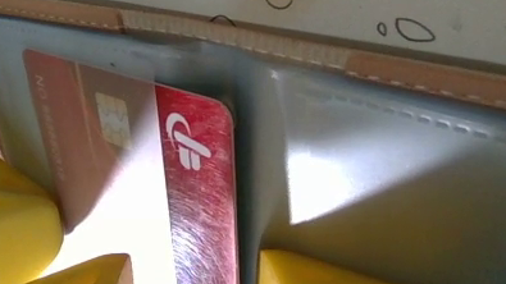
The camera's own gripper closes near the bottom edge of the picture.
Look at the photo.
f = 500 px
[request] How far away from the viewer does the red card seen at (205, 202) sit?
(a) 73 centimeters (b) 9 centimeters (c) 18 centimeters (d) 36 centimeters
[reply] b
